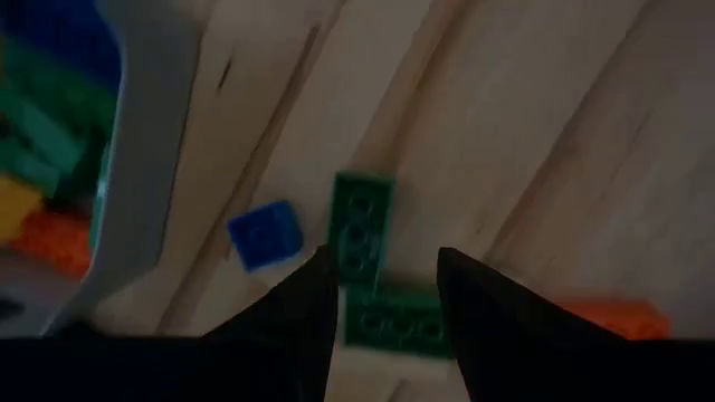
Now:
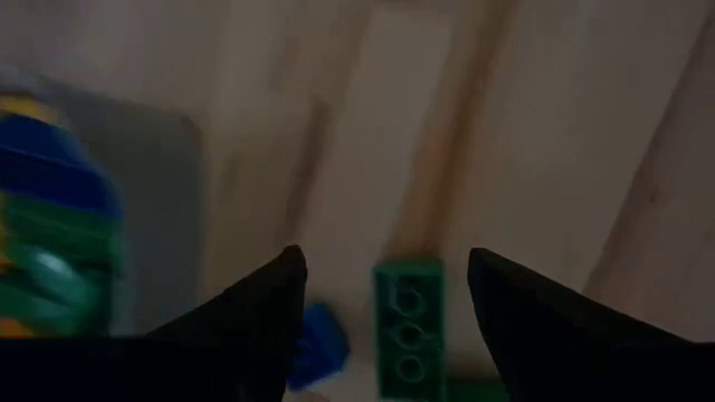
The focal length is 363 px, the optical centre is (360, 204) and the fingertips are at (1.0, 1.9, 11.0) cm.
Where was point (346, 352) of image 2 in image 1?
[300, 244]
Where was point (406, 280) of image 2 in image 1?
[361, 189]
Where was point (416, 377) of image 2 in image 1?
[356, 268]
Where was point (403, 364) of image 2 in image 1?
[348, 258]
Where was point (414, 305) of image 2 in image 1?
[365, 208]
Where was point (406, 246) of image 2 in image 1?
[366, 164]
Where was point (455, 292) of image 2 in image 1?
[400, 205]
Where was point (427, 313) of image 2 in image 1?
[374, 215]
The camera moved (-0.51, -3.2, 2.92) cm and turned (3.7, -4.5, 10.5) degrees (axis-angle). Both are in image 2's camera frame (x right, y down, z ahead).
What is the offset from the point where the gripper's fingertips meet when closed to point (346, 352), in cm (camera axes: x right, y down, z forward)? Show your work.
Match in image 1: (300, 244)
Lens distortion: small
With the camera's turn undone = (300, 244) rotated by (-3.7, 4.5, -10.5) degrees = (339, 275)
Parallax in y = 275 - 352 = -77 px
Pixels from centre = 275 - 204 = 71 px
Depth = (focal length * move down - pixels from centre * move ahead) / parallax = (363 * (-3.2) - 71 * 2.92) / (-77) = (-1161.6 - 207.32) / (-77) = -1368.92 / (-77) = 17.8 cm
Right of the camera = (x - centre x) * depth / focal length = (346 - 360) * 17.8 / 363 = -0.7 cm
Down from the camera = (y - centre y) * depth / focal length = (352 - 204) * 17.8 / 363 = 7.3 cm
From the fingertips = (right, down, depth) - fingertips = (-0.7, 7.3, 17.8) - (1.0, 1.9, 11.0) = (-1.7, 5.4, 6.8) cm
Would the fingertips close on that exact spot? no
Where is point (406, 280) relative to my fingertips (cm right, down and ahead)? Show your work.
Match in image 1: (361, 189)
Lens distortion: small
With the camera's turn undone = (361, 189) rotated by (-3.7, 4.5, -10.5) degrees = (389, 210)
Parallax in y = 210 - 280 = -70 px
Pixels from centre = 210 - 204 = 6 px
Depth = (focal length * move down - pixels from centre * move ahead) / parallax = (363 * (-3.2) - 6 * 2.92) / (-70) = (-1161.6 - 17.52) / (-70) = -1179.12 / (-70) = 16.8 cm
Right of the camera = (x - centre x) * depth / focal length = (406 - 360) * 16.8 / 363 = 2.1 cm
Down from the camera = (y - centre y) * depth / focal length = (280 - 204) * 16.8 / 363 = 3.5 cm
From the fingertips = (right, down, depth) - fingertips = (2.1, 3.5, 16.8) - (1.0, 1.9, 11.0) = (1.1, 1.6, 5.8) cm
Would the fingertips close on that exact spot? no
